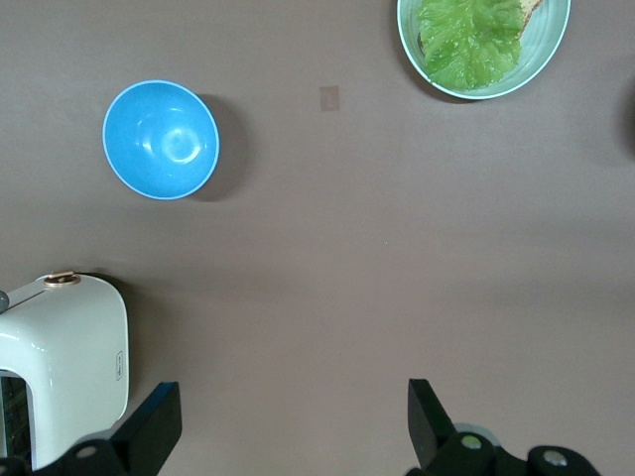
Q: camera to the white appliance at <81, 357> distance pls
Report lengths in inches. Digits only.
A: 17.5
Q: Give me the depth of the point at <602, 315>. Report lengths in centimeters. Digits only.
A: 54.2
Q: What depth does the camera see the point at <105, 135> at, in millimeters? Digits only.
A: 443
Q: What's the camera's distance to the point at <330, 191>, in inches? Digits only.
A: 19.9
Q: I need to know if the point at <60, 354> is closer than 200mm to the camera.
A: No
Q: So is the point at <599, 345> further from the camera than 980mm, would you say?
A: No
